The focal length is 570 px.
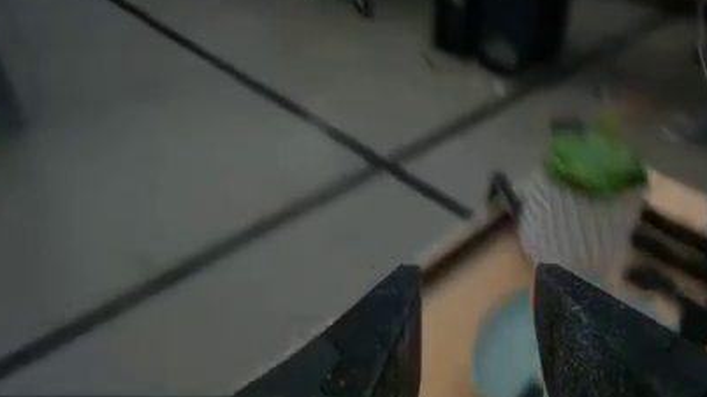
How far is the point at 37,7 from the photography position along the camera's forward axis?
3850 mm

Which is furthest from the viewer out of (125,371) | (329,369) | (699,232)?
(125,371)

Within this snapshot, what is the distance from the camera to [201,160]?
8.229 feet

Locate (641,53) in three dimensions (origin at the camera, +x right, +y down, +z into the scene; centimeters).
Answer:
(186.5, -94.6, 346.8)

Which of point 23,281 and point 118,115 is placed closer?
point 23,281

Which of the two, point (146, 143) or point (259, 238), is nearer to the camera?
point (259, 238)

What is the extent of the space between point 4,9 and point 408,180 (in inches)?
116.52

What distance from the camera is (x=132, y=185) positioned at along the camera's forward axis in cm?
237.4

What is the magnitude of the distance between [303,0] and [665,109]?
2533mm

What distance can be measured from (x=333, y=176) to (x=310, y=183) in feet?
0.347

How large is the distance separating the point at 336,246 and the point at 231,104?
1180 mm

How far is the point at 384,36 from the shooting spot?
3.610 metres

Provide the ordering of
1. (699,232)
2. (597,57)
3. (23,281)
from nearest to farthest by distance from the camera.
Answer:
(699,232), (23,281), (597,57)

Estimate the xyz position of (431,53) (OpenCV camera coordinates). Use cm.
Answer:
(48.1, -88.2, 342.7)

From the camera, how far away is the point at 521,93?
119.04 inches

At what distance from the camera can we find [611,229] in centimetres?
60.8

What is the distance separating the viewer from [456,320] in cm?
61.3

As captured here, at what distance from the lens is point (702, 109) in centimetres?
290.3

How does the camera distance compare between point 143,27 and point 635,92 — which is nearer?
point 635,92

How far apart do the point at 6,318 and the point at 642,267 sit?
5.997ft

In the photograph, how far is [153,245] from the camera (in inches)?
82.50

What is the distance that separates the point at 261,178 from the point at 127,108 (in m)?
0.890

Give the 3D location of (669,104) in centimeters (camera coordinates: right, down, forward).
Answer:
(174.8, -52.4, 294.1)
